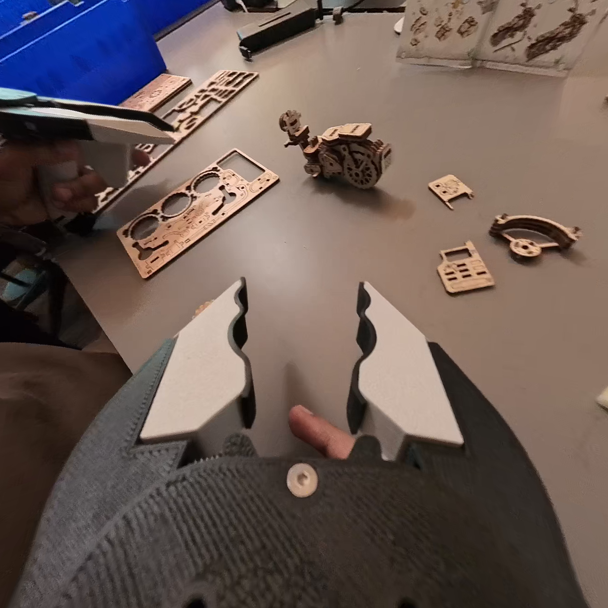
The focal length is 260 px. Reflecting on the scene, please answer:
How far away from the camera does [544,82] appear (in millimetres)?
244

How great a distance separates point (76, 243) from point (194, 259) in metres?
0.169

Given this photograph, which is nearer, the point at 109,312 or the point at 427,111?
the point at 109,312

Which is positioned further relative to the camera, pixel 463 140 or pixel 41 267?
pixel 41 267

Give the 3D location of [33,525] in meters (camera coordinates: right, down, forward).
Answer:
(-0.134, 0.110, 0.126)

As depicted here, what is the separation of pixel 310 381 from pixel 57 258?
1.056 ft

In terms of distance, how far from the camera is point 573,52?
0.230 meters

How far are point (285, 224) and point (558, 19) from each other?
11.91 inches

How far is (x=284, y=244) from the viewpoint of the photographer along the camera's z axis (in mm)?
221

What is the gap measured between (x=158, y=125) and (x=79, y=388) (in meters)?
0.264

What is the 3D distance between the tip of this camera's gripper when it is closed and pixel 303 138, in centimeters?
15.7

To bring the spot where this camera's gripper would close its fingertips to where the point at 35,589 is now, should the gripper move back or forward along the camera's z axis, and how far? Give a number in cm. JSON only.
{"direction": "back", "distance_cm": 11.2}

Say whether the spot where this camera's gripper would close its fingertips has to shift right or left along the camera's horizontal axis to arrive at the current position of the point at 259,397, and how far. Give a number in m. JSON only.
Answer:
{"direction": "left", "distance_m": 0.029}

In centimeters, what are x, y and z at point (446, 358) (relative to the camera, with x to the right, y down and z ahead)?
(4.6, 1.8, 8.3)

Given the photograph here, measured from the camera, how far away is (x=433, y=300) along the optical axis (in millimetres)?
170

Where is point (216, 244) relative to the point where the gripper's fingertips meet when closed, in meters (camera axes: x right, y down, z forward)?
(-0.082, -0.041, 0.087)

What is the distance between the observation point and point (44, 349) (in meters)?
0.210

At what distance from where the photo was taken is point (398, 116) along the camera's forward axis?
270mm

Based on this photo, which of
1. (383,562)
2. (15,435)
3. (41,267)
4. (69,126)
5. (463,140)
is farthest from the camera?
(41,267)

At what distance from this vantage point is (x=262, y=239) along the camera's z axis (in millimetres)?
230

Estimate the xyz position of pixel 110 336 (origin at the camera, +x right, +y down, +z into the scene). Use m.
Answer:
(-0.164, 0.028, 0.215)

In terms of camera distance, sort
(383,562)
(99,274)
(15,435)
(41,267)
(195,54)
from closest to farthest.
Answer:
(383,562)
(15,435)
(99,274)
(195,54)
(41,267)

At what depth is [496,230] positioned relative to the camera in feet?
0.577

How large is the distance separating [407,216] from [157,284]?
8.87 inches

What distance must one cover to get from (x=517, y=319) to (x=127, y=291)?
304mm

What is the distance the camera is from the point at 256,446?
0.152 m

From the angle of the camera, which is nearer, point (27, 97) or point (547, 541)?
point (547, 541)
